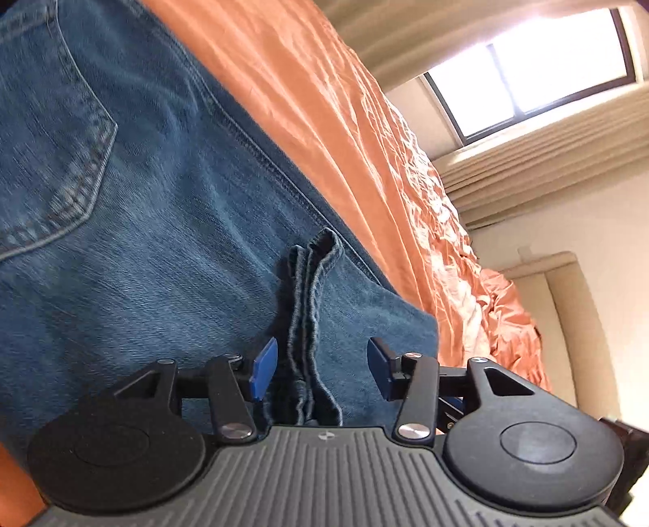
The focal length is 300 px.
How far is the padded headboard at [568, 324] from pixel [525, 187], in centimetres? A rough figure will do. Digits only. 90
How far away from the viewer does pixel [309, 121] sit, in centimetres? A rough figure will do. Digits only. 32
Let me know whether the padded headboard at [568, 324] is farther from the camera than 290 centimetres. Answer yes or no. No
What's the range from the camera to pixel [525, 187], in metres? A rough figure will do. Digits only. 1.60
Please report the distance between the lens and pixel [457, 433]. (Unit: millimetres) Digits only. 57
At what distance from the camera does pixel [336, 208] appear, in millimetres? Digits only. 317
